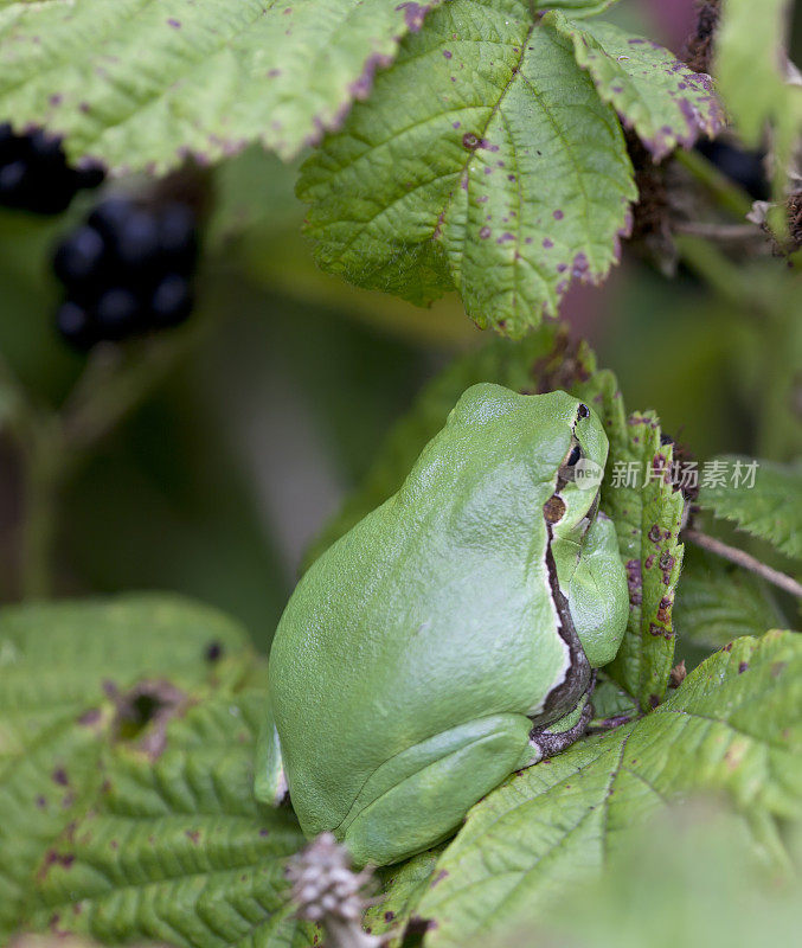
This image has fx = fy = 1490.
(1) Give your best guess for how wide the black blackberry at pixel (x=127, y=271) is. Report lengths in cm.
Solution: 1.5 cm
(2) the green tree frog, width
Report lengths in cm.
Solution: 2.4 cm
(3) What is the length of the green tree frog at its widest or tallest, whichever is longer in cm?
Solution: 3.8 cm
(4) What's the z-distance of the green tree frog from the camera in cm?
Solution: 11.2 cm
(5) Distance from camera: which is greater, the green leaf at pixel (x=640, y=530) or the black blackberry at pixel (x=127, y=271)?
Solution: the black blackberry
